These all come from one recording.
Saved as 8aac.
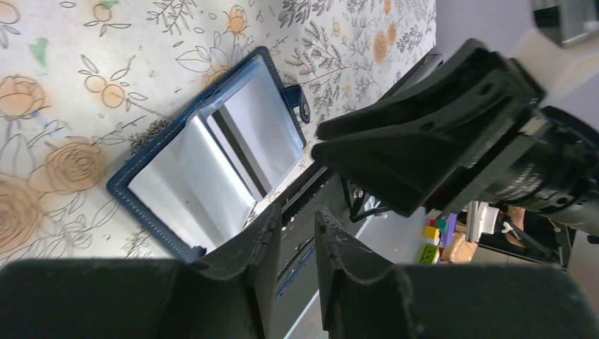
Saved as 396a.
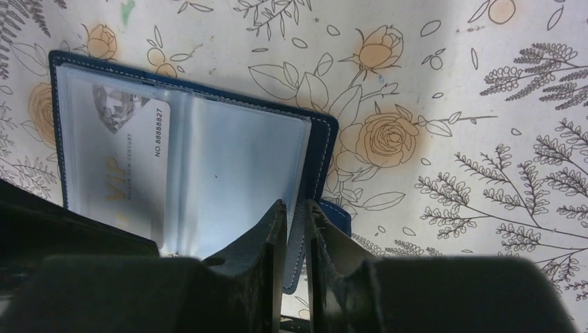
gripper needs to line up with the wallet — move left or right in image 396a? left
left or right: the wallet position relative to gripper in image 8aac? left
